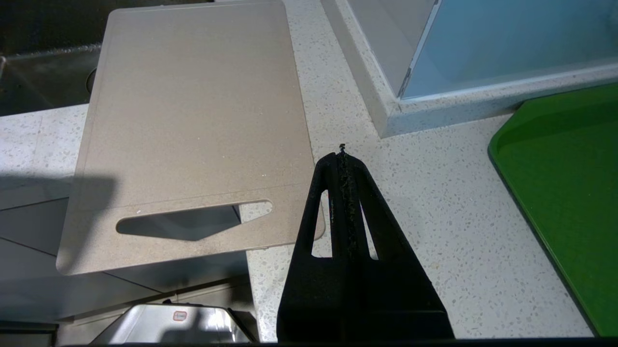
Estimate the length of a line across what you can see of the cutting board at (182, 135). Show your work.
Real span ≈ 25.2 cm
Opposite edges: (81, 143), (307, 126)
Span in the image = sqrt((307 - 81)^2 + (143 - 126)^2) = 227 px
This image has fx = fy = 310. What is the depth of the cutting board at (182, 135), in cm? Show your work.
Depth = focal length * real span / span in the image = 310 * 25.2 / 227 = 34.4 cm
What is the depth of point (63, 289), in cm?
68.5
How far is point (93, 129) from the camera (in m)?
0.351
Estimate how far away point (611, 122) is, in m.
0.371
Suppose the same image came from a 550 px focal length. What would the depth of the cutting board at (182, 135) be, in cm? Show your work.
Depth = focal length * real span / span in the image = 550 * 25.2 / 227 = 61.1 cm
